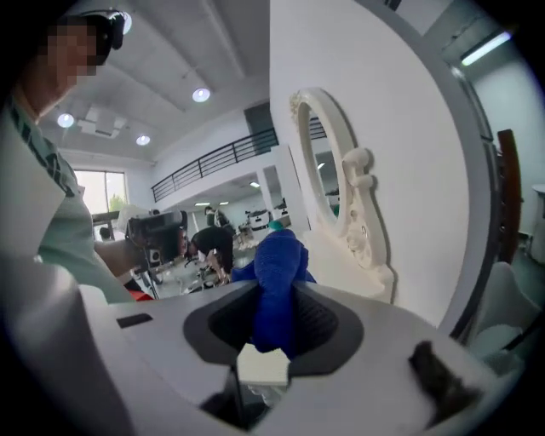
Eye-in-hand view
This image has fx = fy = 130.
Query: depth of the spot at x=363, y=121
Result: 0.21 meters
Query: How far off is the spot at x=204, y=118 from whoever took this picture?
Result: 3.82 meters
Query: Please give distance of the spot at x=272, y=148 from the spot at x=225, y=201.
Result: 4.82 meters
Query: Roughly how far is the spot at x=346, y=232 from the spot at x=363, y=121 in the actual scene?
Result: 0.37 meters
